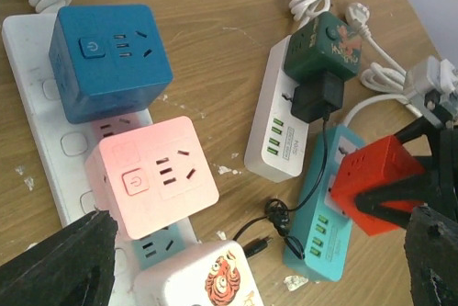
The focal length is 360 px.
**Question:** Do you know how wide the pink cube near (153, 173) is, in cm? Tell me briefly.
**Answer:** Measured across, the pink cube near (153, 173) comes to 7.1 cm.

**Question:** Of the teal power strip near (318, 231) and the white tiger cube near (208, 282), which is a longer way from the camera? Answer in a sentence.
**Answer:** Of the pair the teal power strip near (318, 231) and the white tiger cube near (208, 282), the one farther out is the teal power strip.

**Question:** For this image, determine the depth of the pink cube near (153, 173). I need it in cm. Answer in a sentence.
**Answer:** The distance between the lens and the pink cube near (153, 173) is 20.8 cm.

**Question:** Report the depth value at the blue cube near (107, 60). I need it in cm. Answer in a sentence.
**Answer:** From the viewpoint of this photo, the blue cube near (107, 60) is 21.8 cm away.

